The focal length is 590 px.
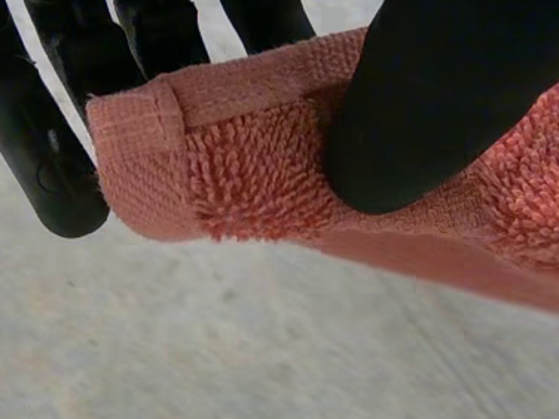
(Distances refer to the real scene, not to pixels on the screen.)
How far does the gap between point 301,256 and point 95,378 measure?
0.720 feet

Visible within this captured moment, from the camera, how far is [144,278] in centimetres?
54.3

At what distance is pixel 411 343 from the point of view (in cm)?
53.7

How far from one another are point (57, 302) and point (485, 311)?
39.8 centimetres

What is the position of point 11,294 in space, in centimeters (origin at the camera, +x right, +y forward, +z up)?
(-25.3, 52.7, -8.1)

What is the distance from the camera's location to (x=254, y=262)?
55.8cm

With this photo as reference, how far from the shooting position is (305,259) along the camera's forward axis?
1.842 feet

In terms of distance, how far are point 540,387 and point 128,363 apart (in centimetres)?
36.6

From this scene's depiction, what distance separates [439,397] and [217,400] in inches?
7.64

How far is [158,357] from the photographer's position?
0.514 meters

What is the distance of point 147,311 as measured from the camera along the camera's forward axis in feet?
1.740

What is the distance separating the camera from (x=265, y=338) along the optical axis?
52.9 centimetres

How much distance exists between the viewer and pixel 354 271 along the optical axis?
560 millimetres

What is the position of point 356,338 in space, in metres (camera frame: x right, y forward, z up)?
(0.069, 0.535, -0.117)
